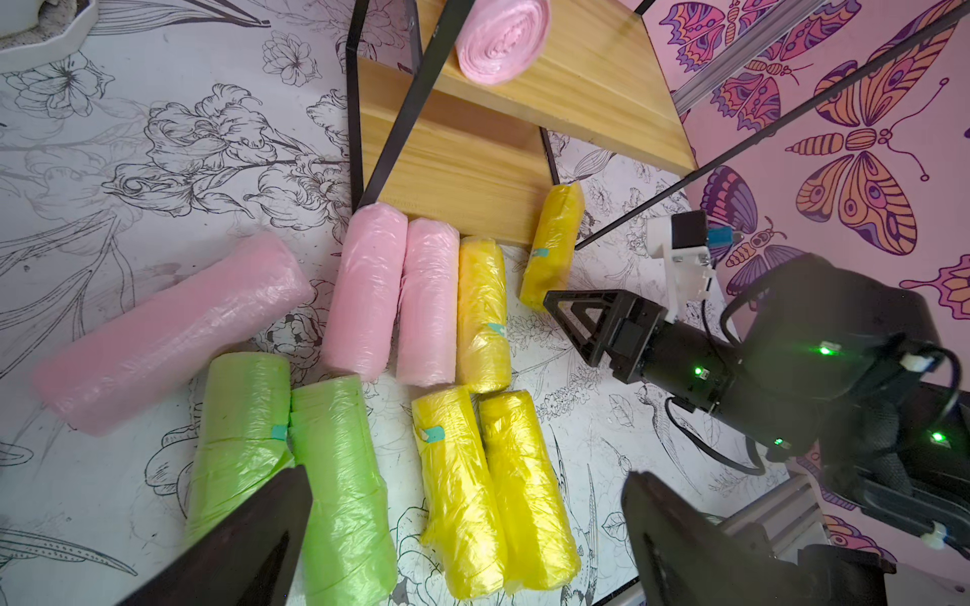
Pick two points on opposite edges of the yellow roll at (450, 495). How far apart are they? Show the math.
Real size ~ 5.1 cm
Edges: (427, 501), (492, 486)
Apparent size = sqrt((492 - 427)**2 + (501 - 486)**2) = 67 px
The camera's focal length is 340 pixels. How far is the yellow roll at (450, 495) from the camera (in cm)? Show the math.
Distance from the camera = focal length * real size / apparent size = 340 * 5.1 / 67 = 25.9 cm
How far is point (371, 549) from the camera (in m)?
0.217
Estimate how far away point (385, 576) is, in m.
0.219
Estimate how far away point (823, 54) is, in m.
0.583
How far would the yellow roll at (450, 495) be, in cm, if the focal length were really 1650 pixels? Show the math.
Distance from the camera = focal length * real size / apparent size = 1650 * 5.1 / 67 = 125.6 cm
